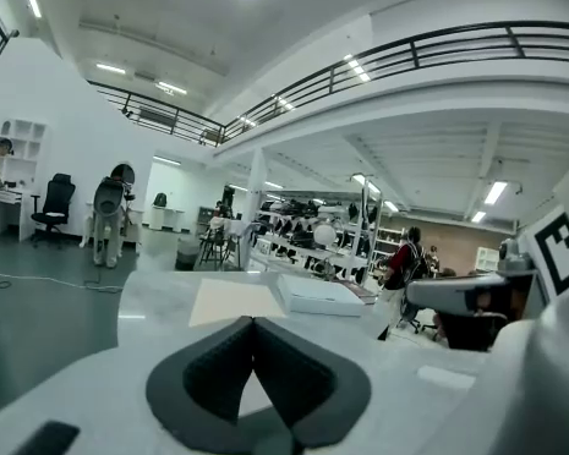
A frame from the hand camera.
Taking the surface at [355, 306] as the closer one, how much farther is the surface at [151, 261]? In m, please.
1.74 m
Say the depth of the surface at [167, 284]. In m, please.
0.56 m
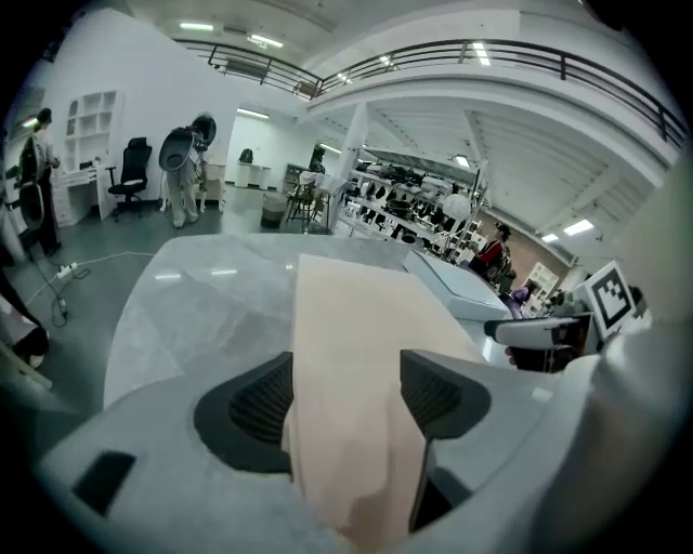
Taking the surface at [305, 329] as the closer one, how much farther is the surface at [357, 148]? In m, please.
2.19 m
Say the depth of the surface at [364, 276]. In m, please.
0.26 m
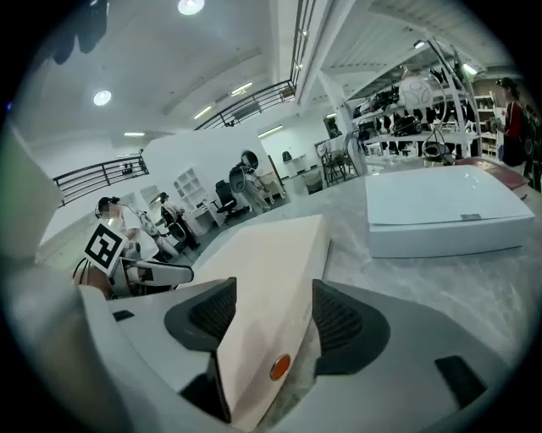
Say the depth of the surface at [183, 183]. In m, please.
3.30 m
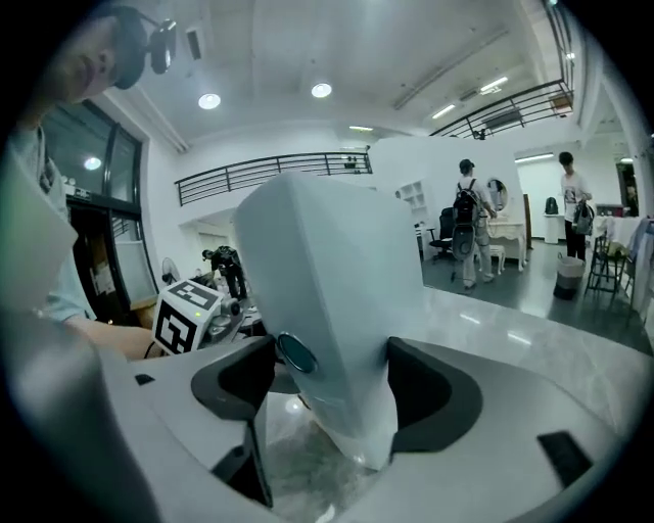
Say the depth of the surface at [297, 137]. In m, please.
4.09 m
